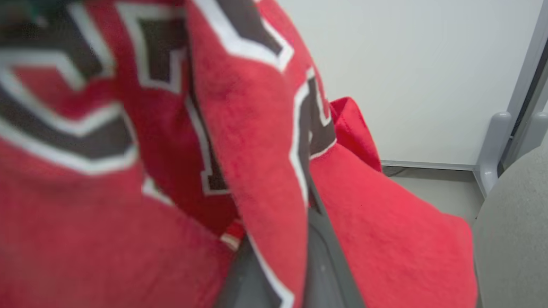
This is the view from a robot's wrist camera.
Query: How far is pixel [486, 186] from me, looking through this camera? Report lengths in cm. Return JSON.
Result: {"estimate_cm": 61.1}
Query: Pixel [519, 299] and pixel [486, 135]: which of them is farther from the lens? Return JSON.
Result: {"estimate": "pixel [486, 135]"}
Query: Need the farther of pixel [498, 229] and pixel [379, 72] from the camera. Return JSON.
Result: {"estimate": "pixel [379, 72]"}
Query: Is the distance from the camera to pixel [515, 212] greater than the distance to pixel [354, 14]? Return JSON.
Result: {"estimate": false}
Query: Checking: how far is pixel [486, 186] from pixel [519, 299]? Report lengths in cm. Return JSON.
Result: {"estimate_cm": 43.0}
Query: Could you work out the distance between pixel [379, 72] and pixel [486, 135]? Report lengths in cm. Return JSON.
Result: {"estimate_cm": 31.7}
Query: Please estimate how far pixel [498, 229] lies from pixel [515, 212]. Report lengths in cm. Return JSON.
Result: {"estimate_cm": 4.7}
